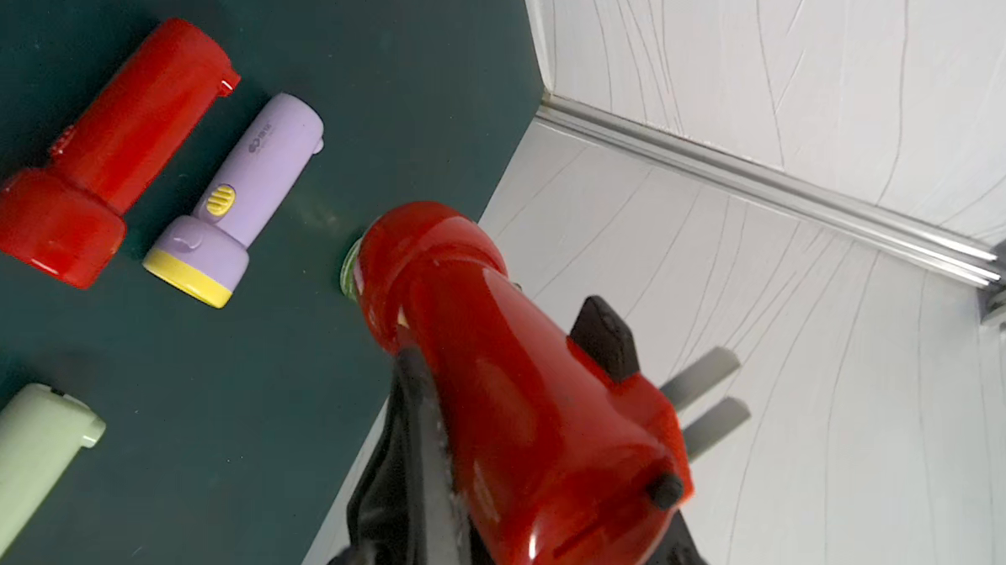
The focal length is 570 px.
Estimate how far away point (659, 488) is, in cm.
9.1
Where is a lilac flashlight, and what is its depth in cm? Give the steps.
Position in the image: (197, 256)
Endpoints: (180, 288), (297, 99)
Span in the image = sqrt((297 - 180)^2 + (288 - 99)^2) = 222 px
Physical span ≈ 11.8 cm
Depth = focal length * physical span / span in the image = 570 * 11.8 / 222 = 30.3 cm
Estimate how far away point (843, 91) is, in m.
0.517
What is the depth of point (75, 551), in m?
0.338
